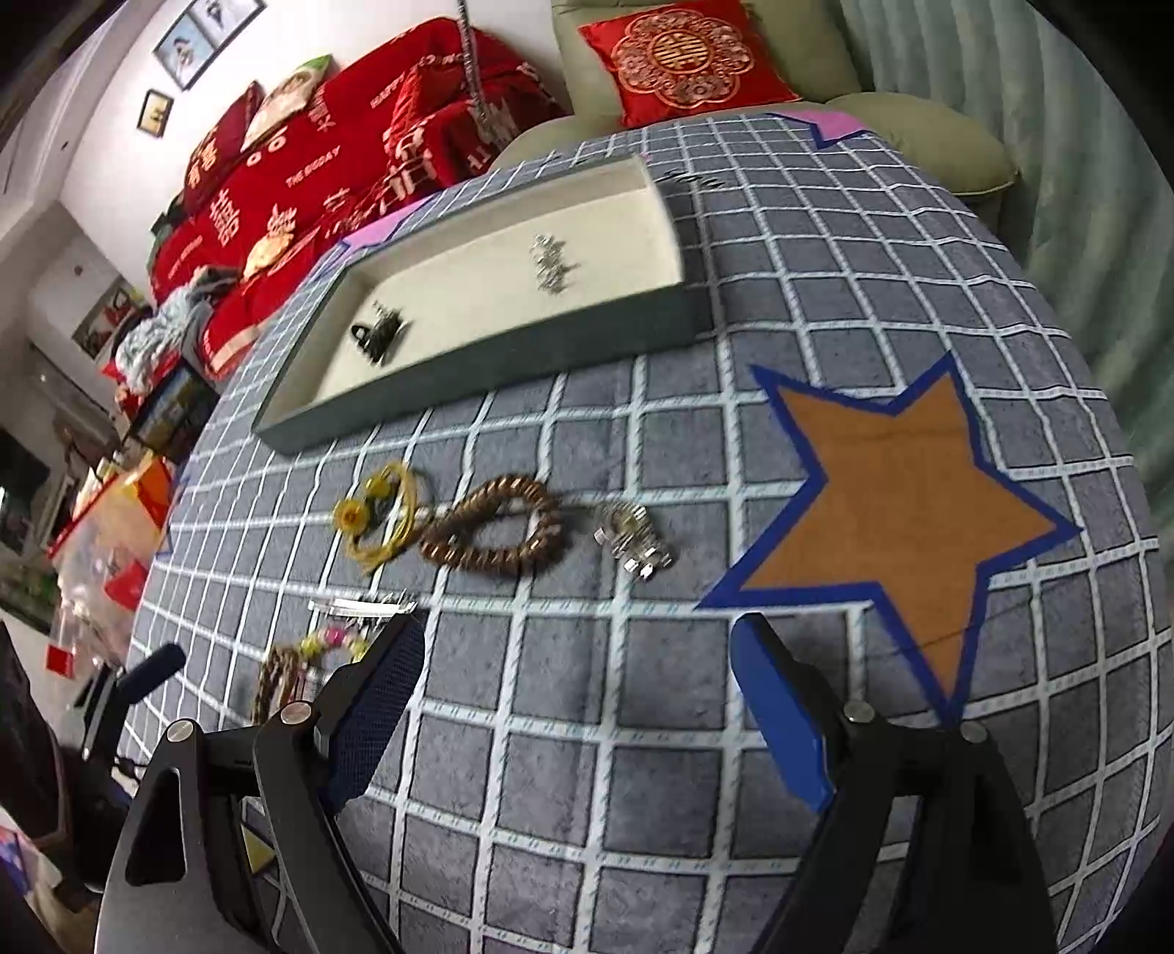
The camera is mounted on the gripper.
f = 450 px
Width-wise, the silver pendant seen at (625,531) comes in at 0.7 inches.
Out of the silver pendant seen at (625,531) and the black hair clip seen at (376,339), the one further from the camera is the black hair clip.
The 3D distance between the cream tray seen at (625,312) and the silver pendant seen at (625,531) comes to 3.7 inches.
